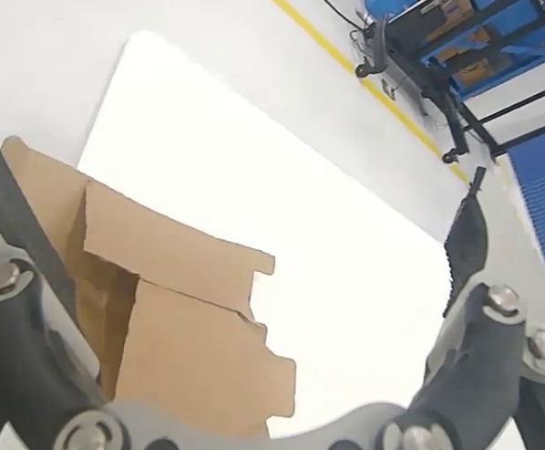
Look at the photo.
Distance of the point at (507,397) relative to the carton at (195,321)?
9.2 inches
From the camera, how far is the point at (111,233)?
10.8 inches
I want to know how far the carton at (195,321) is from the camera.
11.4 inches
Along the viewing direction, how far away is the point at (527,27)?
91.1 inches
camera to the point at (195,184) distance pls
13.8 inches
